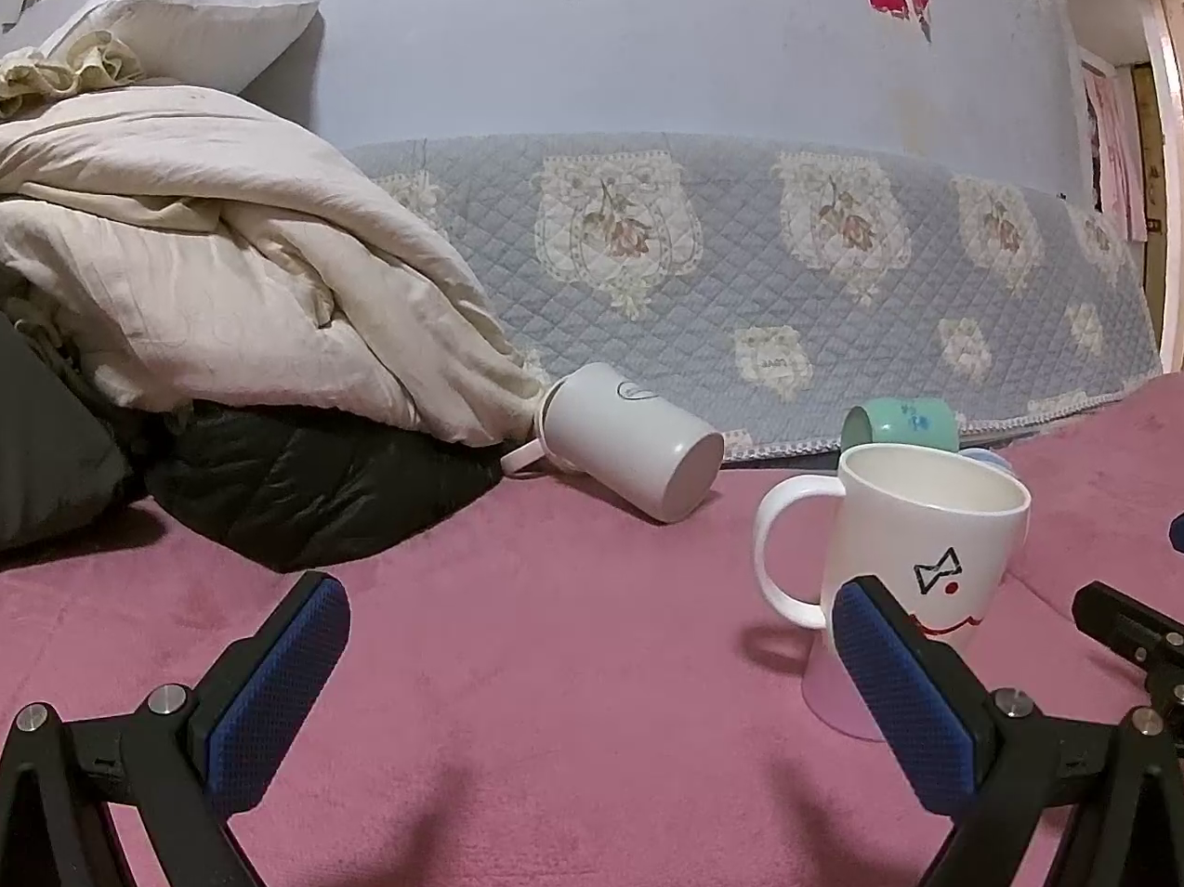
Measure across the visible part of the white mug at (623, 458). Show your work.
True size ≈ 13.5 cm
Edge pixels: (538, 408), (699, 503)
Size in pixels = √((699 − 538)² + (503 − 408)²) = 187 px
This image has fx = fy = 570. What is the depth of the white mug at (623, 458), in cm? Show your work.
Distance = focal length × true size / size in pixels = 570 × 13.5 / 187 = 41.1 cm
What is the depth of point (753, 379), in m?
0.607
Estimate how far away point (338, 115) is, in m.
0.655
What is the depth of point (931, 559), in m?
0.156
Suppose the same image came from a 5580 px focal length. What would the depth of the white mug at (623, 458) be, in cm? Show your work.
Distance = focal length × true size / size in pixels = 5580 × 13.5 / 187 = 402.8 cm
